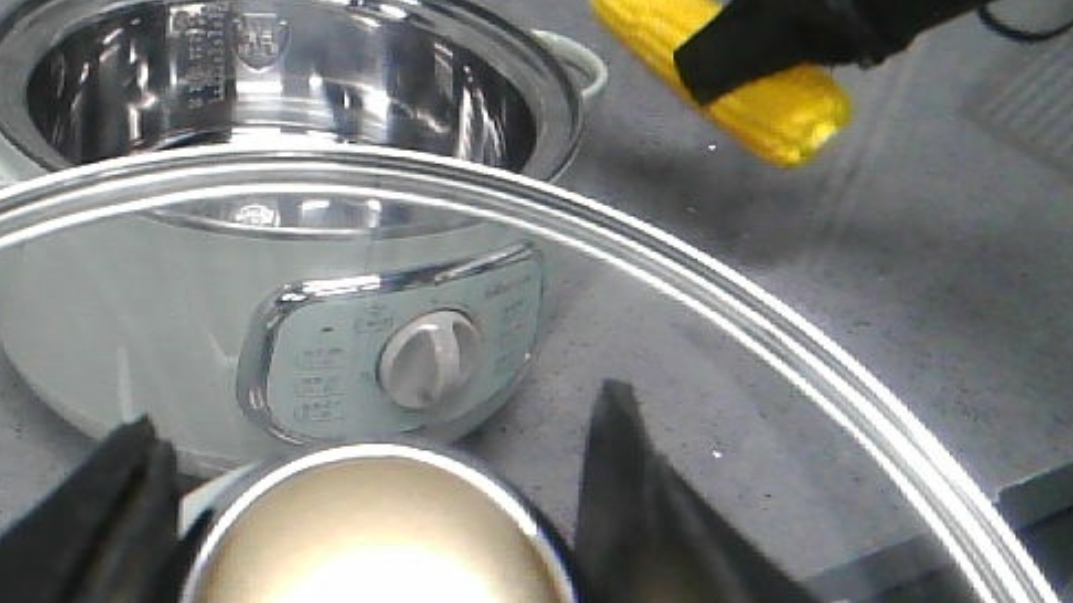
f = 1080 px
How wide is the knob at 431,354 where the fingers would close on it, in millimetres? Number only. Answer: 38
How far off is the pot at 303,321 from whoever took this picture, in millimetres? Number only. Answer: 353
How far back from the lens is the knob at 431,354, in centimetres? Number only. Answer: 37.0
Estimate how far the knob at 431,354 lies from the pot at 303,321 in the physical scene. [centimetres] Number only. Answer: 4.7
